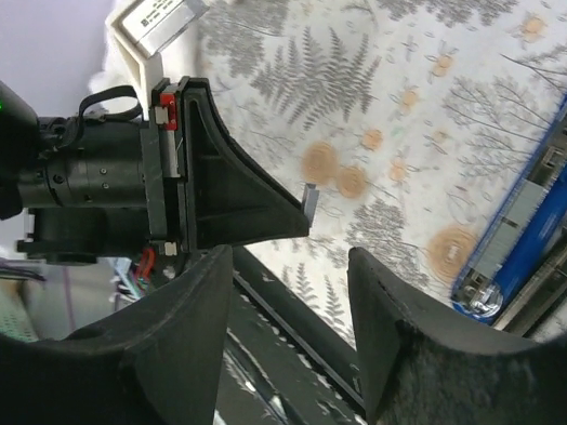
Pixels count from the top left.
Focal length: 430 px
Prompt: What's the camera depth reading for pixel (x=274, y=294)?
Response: About 40.8 cm.

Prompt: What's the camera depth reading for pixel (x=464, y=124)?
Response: About 30.0 cm.

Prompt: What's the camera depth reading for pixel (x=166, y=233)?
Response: About 25.3 cm.

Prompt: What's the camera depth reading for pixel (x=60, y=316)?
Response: About 72.7 cm.

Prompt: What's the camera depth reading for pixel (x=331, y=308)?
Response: About 36.2 cm.

